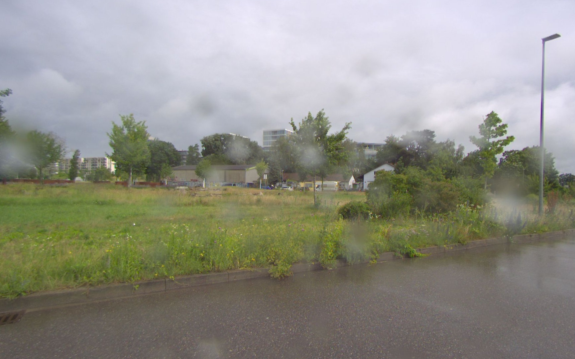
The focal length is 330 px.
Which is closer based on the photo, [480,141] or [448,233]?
[448,233]

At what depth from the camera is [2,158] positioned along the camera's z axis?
3203cm

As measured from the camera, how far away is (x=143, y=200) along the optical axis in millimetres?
17671

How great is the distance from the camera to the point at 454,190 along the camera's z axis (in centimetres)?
1553

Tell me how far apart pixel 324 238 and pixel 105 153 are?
2856 centimetres

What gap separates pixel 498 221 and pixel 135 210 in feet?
41.6

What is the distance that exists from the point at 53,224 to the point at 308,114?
1308cm

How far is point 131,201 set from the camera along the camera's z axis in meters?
17.3

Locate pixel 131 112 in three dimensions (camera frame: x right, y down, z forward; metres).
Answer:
(-13.92, -5.77, 28.88)

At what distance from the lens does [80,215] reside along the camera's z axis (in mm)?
10956

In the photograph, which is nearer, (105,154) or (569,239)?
(569,239)

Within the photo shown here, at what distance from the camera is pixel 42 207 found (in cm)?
1325

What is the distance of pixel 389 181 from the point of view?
15394 millimetres

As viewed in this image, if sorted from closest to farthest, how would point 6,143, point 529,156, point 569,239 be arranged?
point 569,239 < point 6,143 < point 529,156

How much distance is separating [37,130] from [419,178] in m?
50.1

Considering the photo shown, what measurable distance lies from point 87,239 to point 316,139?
13.3m

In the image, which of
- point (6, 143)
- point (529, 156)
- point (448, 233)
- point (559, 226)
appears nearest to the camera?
point (448, 233)

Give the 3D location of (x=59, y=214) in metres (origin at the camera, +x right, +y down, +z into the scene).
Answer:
(-7.54, 1.11, 10.61)

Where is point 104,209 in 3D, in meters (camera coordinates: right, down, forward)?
(-7.51, 1.16, 13.18)

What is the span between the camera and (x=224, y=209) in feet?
49.8

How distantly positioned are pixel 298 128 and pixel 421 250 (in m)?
10.7

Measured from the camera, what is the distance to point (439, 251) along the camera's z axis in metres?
8.56

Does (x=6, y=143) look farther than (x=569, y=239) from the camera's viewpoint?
Yes
